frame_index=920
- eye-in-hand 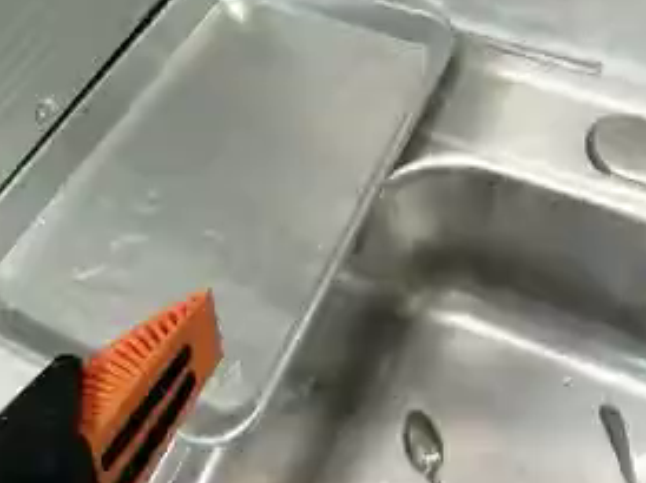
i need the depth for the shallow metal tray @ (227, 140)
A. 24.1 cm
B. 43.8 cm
B
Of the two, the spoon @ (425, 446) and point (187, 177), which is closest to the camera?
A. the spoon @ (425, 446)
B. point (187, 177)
B
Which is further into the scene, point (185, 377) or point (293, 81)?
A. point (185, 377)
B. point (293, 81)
B
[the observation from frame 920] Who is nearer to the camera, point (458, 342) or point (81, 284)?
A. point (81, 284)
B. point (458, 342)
A
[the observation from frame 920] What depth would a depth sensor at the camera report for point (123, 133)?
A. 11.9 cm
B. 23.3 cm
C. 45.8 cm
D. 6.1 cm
C
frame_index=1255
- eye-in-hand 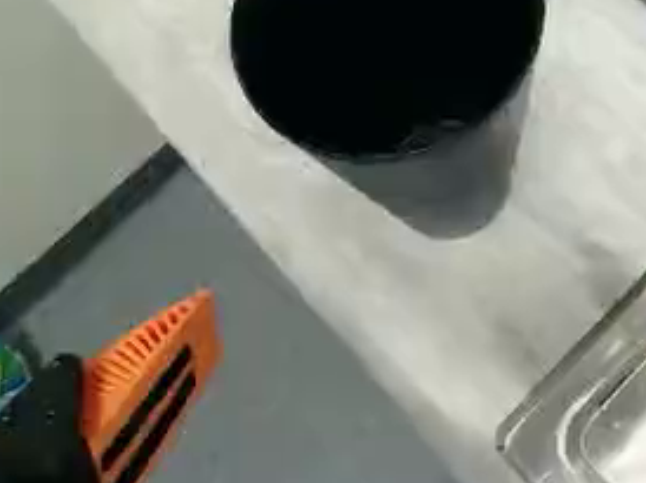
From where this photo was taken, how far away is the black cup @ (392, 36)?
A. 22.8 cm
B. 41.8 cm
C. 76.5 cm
A
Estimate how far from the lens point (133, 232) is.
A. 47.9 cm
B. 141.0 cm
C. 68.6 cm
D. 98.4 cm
B
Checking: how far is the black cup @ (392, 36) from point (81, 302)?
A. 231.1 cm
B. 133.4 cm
B
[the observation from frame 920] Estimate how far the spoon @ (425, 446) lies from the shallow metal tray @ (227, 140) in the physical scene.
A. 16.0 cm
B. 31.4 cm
B
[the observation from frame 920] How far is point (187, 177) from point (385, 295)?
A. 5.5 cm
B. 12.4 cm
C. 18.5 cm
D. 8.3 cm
C
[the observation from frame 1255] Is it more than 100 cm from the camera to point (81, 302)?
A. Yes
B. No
A
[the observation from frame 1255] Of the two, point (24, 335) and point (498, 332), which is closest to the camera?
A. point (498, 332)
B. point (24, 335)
A
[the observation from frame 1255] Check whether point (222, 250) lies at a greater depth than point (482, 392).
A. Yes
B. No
A
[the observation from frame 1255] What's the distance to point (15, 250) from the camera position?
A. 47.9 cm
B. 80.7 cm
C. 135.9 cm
C
